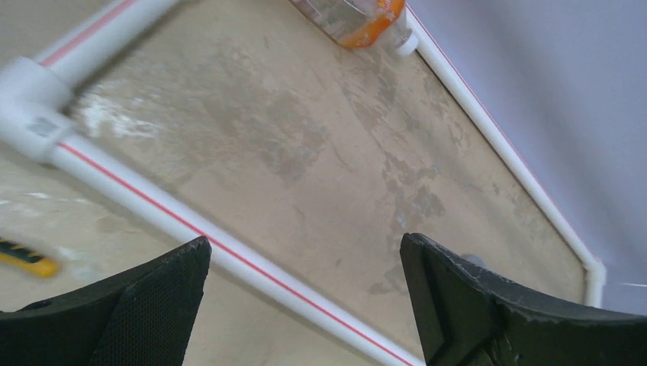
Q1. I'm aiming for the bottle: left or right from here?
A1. Right.

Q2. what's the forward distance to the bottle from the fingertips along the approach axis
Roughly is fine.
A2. 27 cm.

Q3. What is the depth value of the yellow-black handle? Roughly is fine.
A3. 20 cm.

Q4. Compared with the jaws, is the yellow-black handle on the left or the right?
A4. Left.

